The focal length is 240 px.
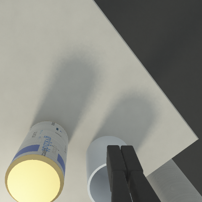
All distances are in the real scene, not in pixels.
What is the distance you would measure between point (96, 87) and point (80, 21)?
0.323ft

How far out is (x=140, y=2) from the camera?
112.1cm

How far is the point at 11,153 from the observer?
1.227 feet

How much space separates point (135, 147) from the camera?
0.391 m

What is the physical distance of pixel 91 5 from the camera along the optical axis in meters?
0.332

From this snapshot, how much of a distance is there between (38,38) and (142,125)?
209 millimetres

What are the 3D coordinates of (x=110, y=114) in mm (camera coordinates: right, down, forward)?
(14, 22, 373)

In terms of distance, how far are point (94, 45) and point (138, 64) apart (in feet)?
0.237

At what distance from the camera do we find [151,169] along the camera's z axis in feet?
1.324

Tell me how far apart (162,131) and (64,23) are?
0.744 feet

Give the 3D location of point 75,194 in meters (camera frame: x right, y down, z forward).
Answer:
(-0.043, 0.160, 0.402)

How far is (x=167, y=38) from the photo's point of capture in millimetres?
1173

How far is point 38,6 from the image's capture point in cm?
32.6

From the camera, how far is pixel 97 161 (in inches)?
12.41

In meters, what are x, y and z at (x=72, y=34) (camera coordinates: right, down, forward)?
(-0.041, -0.096, 0.339)

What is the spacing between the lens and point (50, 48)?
1.119 feet
